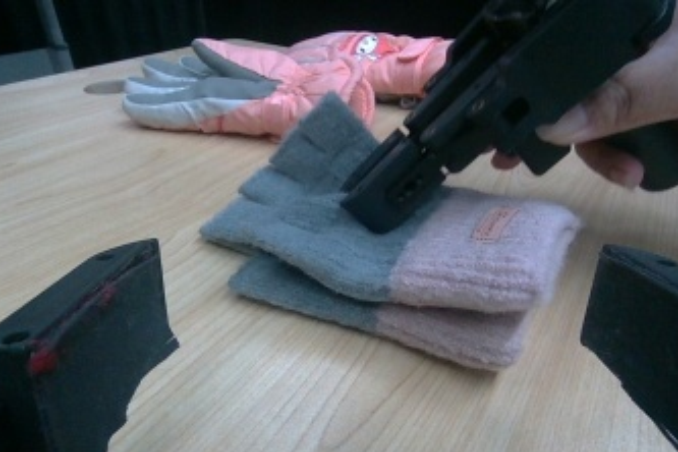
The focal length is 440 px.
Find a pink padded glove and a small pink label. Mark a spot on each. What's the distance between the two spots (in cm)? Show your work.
Pink padded glove: pixel (251, 90), depth ~ 32.0 cm
Small pink label: pixel (497, 218), depth ~ 16.8 cm
Offset in the image plane ~ 15.9 cm
Depth offset = 32.0 - 16.8 = 15.2 cm
Distance = sqrt(offset in the image plane**2 + depth offset**2) = sqrt(15.9**2 + 15.2**2) = 22.0 cm
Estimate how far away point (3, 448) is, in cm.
5.9
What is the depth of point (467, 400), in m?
0.15
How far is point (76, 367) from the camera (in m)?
0.06
